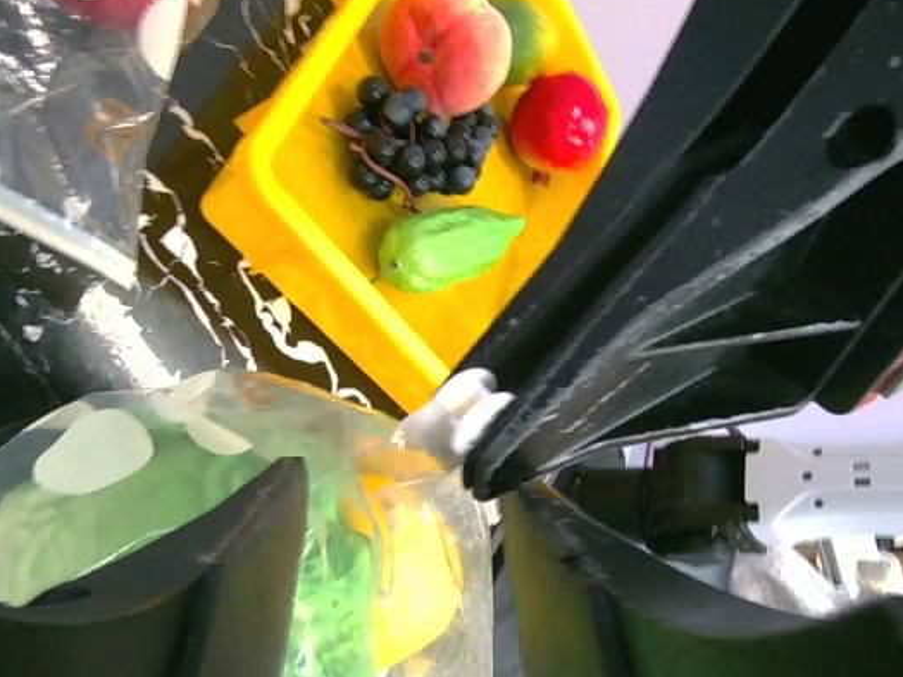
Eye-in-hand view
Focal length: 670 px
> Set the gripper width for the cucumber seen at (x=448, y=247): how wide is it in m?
0.044 m
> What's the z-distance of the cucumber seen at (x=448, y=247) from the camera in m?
0.392 m
